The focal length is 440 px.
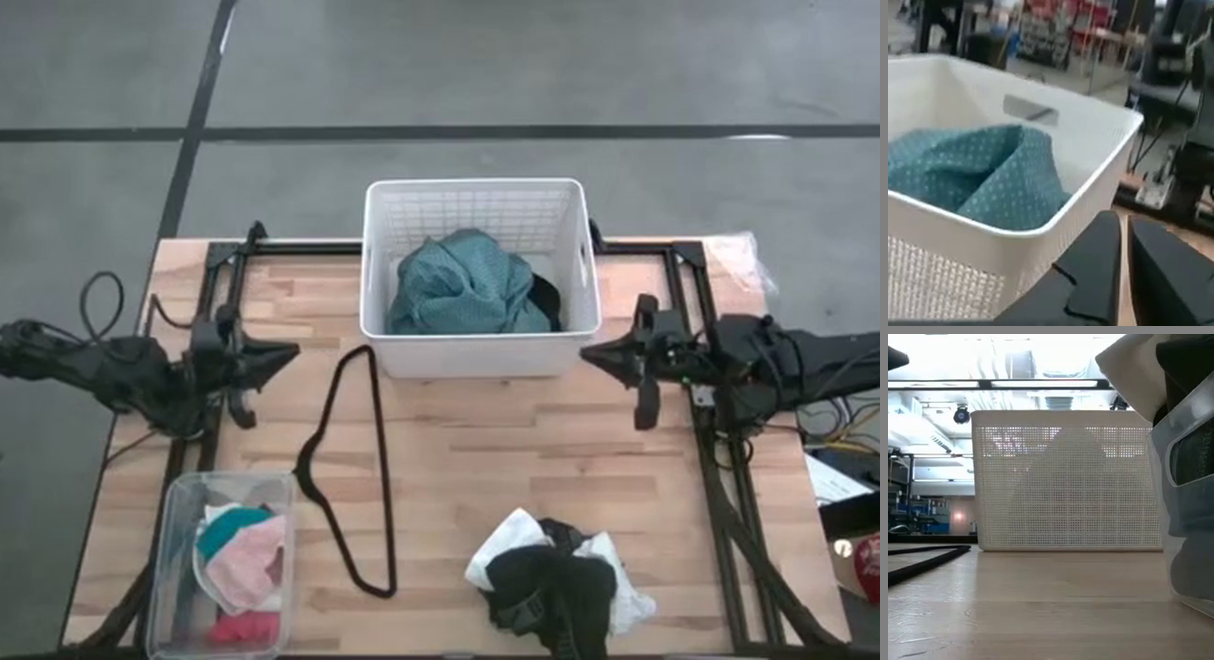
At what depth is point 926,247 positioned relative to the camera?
227 mm

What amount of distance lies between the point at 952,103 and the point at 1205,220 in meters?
0.435

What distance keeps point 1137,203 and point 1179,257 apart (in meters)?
0.648

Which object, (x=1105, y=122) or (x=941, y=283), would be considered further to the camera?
(x=1105, y=122)

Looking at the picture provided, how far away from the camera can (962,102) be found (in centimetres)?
59.2

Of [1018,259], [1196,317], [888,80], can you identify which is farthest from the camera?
[888,80]

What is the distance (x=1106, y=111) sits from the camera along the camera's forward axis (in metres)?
0.514

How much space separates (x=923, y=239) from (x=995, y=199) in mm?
102

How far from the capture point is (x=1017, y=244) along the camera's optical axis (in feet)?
0.701

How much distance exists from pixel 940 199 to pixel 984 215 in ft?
0.138

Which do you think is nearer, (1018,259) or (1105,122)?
(1018,259)

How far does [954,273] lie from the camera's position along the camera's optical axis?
228 millimetres

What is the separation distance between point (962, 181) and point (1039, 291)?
0.294 metres

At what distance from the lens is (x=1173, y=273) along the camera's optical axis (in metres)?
0.072

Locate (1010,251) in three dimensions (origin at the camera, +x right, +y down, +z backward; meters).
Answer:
(-0.019, 0.042, -0.215)

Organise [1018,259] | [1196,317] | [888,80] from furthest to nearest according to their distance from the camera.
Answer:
[888,80] → [1018,259] → [1196,317]

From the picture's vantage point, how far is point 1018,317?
0.200 feet

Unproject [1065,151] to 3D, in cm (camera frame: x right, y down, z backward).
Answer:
(1.9, -1.4, -55.3)

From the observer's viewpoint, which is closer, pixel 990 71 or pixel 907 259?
pixel 907 259

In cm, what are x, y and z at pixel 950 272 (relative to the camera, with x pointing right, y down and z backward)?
(-5.1, 5.6, -22.8)

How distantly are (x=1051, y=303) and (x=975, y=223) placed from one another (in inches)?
5.99

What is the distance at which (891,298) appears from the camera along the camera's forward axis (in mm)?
250

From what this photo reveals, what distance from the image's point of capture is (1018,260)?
0.220 metres
